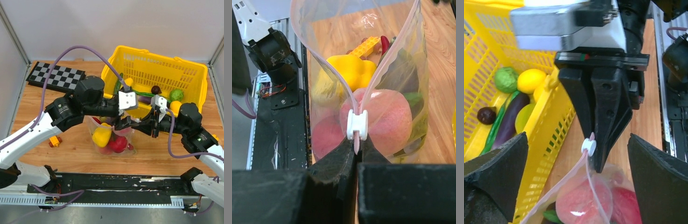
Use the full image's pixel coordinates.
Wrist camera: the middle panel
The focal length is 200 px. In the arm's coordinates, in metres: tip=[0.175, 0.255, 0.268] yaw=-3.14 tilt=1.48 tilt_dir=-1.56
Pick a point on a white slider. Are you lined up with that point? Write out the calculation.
White slider: at (357, 125)
Where the gripper would land if lowered vertically: (376, 201)
Error right in the image ≈ 0.005 m (measured in the arm's xy plane; from this camera angle, the point appears left of the landing spot)
Error up in the image ≈ -0.018 m (measured in the arm's xy plane; from this camera angle, the point appears above the landing spot)
Image right, in the arm's axes = (cos(yaw), sin(yaw)) = (cos(-3.14), sin(-3.14)) = (-1.000, -0.002)
Image up, in the arm's axes = (-sin(yaw), cos(yaw)) = (0.002, -1.000)
Move = error right × image right + error up × image up = 0.005 × (-1.000, -0.002) + (-0.018) × (0.002, -1.000) = (-0.005, 0.018) m
Target = tip + move = (0.175, 0.255) + (-0.005, 0.018) = (0.170, 0.273) m
Length of the move = √((-0.005)² + 0.018²) = 0.019 m
Lined up (within 0.02 m)? 0.019 < 0.02, so yes
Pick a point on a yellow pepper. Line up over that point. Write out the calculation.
Yellow pepper: at (351, 70)
Where the gripper would land if lowered vertically: (376, 201)
Error right in the image ≈ -0.015 m
Error up in the image ≈ 0.098 m
Image right, in the arm's axes = (cos(yaw), sin(yaw)) = (cos(-3.14), sin(-3.14)) = (-1.000, -0.002)
Image up, in the arm's axes = (-sin(yaw), cos(yaw)) = (0.002, -1.000)
Move = error right × image right + error up × image up = -0.015 × (-1.000, -0.002) + 0.098 × (0.002, -1.000) = (0.015, -0.098) m
Target = tip + move = (0.175, 0.255) + (0.015, -0.098) = (0.190, 0.157) m
Length of the move = √(0.015² + (-0.098)²) = 0.099 m
Lined up before moving (within 0.02 m)? 0.099 ≥ 0.02, so no
